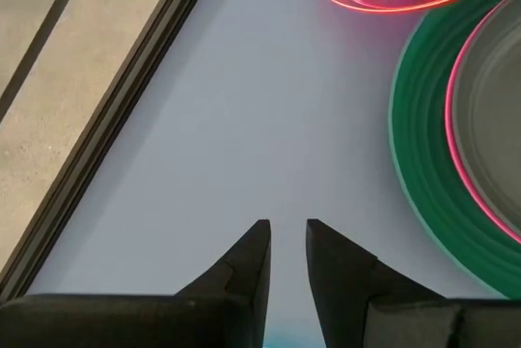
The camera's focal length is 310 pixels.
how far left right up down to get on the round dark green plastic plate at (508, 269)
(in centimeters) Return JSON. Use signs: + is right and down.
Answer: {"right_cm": 14.1, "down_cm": 6.0}
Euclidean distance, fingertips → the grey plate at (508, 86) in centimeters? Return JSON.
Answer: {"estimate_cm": 18.7}
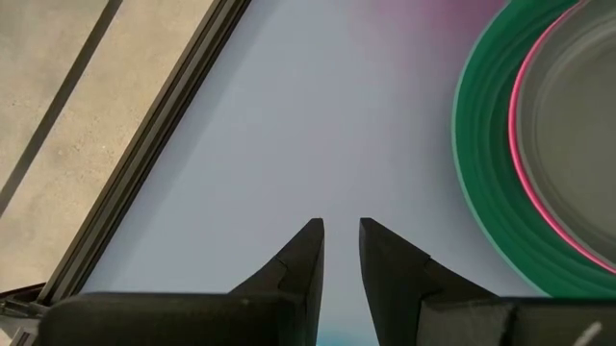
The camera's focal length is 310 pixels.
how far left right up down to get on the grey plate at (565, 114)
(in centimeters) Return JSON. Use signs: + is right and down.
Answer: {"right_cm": 14.9, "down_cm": -2.6}
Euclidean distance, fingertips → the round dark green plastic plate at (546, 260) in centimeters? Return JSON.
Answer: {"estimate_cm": 15.8}
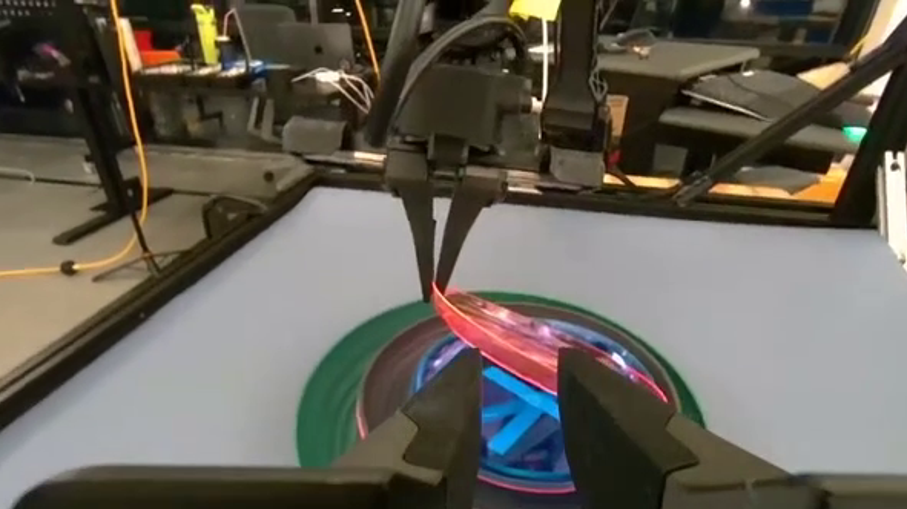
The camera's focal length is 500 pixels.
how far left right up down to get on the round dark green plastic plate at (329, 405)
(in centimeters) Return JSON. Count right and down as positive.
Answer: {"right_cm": -10.0, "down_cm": 12.6}
